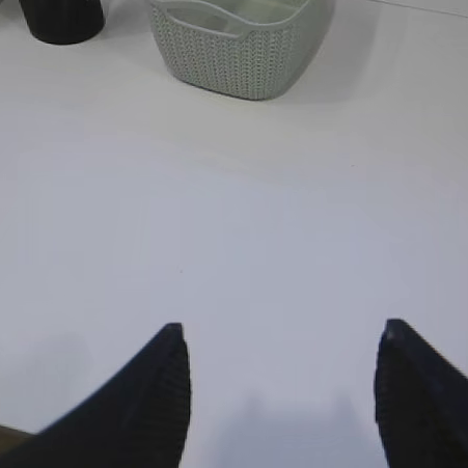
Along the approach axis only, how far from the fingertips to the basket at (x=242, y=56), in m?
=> ~0.379 m
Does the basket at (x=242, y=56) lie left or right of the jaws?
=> left
